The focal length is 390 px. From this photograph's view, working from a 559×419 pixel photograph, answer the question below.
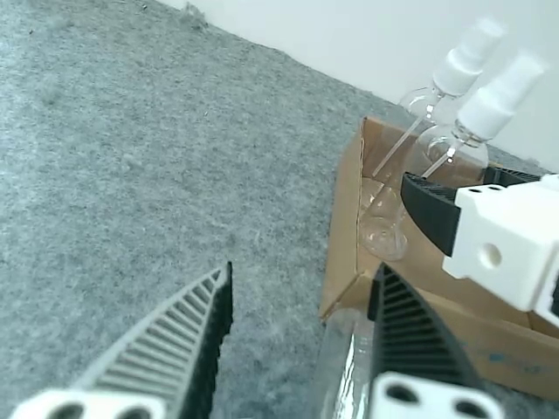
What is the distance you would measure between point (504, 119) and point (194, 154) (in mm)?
207

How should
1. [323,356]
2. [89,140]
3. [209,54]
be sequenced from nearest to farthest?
[323,356] < [89,140] < [209,54]

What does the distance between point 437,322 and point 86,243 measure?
19.4 cm

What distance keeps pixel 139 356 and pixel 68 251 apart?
158 millimetres

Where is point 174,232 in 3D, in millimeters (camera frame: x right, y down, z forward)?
(-65, 13, 246)

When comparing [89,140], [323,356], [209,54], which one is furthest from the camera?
[209,54]

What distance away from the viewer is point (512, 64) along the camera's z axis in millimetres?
196

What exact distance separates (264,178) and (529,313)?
21.8 cm

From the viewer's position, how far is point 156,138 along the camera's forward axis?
0.305 meters

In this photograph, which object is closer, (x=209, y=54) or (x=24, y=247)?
(x=24, y=247)

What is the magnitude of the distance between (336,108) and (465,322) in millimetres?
282

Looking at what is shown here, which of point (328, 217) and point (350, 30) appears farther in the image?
point (350, 30)

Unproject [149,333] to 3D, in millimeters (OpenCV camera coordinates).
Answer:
(-30, 28, 92)

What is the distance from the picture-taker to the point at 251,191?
29.3 centimetres

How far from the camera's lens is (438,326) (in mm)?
97

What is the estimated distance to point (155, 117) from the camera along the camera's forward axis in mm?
322

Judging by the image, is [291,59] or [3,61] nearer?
[3,61]

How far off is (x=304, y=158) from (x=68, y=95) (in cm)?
19.6

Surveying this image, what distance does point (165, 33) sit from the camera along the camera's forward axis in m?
0.429

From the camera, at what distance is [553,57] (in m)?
0.397

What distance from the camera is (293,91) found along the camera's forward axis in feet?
1.375

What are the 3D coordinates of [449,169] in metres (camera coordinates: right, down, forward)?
(0.100, -0.025, 0.230)

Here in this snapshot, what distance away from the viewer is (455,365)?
8.4 centimetres
